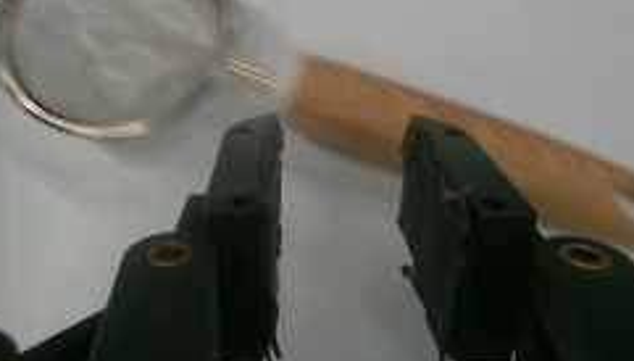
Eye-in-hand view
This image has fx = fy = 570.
the small strainer near column 111, row 32 depth value	189 mm
the surface at column 616, row 32 camera depth	200 mm
straight-line distance the surface at column 32, row 75 to the small strainer near column 111, row 32	36 mm
distance between the surface at column 119, row 169 and the surface at column 427, row 85	101 mm
spatial distance the surface at column 616, row 32 to the surface at column 332, row 196	118 mm
depth reading for the surface at column 298, row 275	160 mm
depth to the surface at column 119, row 169	171 mm
depth of the surface at column 332, row 196	170 mm
